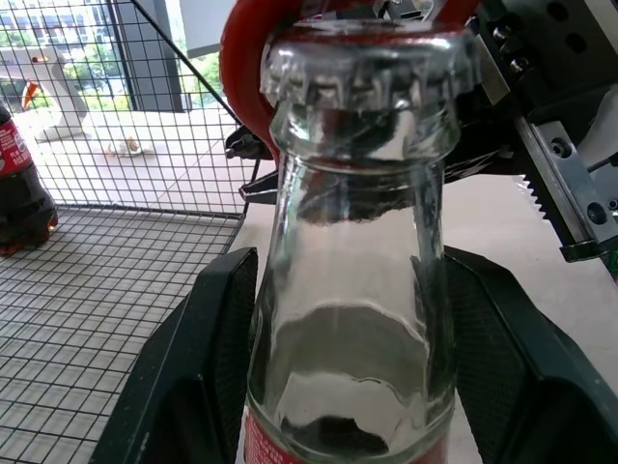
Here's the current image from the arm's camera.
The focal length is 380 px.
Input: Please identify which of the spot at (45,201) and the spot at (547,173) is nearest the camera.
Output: spot at (547,173)
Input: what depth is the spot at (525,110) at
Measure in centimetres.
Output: 10.3
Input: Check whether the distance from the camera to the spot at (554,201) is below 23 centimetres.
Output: Yes.
